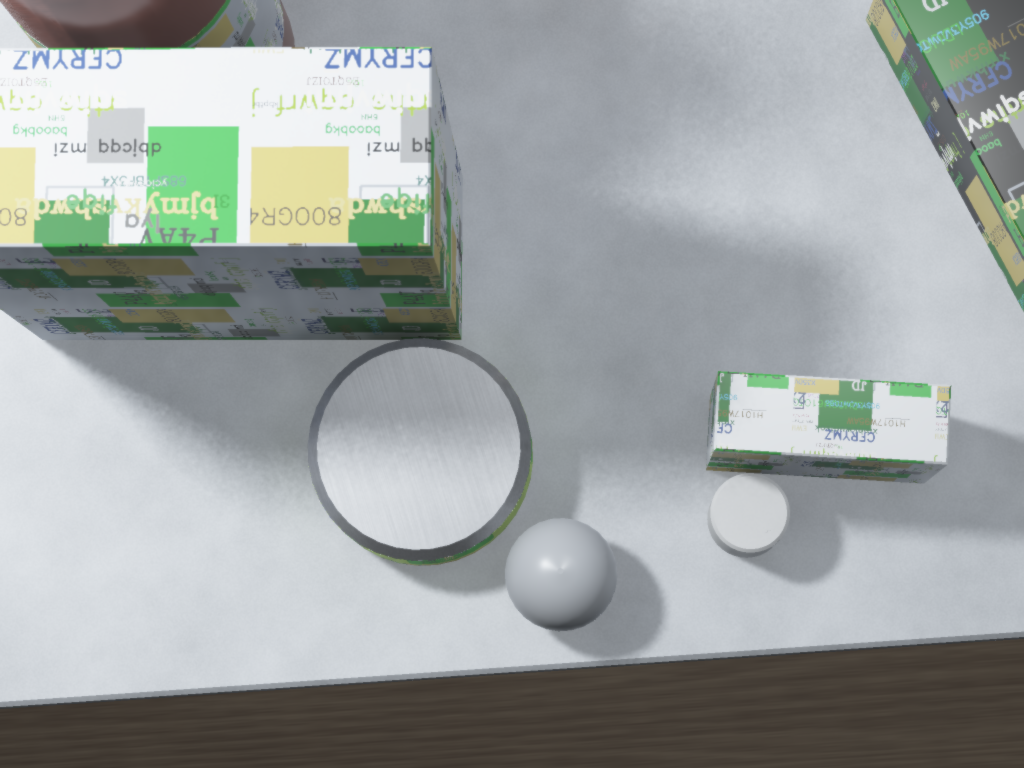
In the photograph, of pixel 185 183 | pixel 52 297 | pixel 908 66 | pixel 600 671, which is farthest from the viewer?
pixel 600 671

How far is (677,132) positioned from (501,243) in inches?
3.25

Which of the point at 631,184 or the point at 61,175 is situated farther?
the point at 631,184

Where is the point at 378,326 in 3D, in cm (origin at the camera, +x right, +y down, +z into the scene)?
(-5.1, -2.2, 100.0)

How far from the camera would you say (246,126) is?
2.768 feet

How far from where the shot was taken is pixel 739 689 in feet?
6.08

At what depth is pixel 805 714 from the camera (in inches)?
72.80

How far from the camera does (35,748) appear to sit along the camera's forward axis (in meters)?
1.86

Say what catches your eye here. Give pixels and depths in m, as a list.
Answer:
- box [229,194]: 0.841 m
- can [420,451]: 0.992 m

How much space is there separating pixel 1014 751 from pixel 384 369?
97.0cm

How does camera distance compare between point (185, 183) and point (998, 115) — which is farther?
point (998, 115)

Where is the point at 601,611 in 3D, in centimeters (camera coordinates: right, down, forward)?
(3.4, 8.6, 99.1)

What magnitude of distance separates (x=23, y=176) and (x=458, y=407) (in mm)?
217

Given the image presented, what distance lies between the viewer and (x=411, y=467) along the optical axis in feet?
3.25

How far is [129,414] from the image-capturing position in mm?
1033

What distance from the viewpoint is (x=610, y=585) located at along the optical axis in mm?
988

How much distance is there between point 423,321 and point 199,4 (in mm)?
170

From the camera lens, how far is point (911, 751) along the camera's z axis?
72.57 inches
